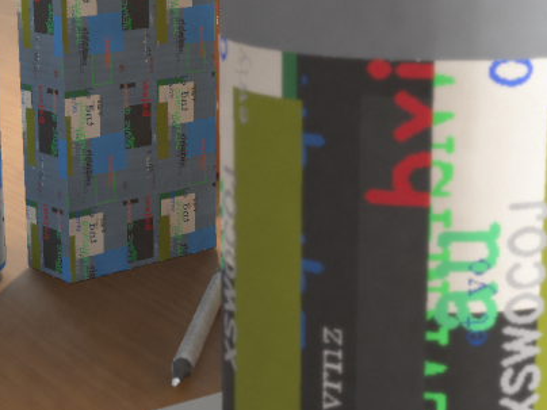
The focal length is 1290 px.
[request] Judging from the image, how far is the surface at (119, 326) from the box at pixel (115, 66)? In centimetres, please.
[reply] 12.7 centimetres
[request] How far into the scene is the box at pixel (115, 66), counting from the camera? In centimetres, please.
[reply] 59.8 centimetres
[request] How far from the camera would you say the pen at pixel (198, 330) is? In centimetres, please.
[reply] 51.9 centimetres
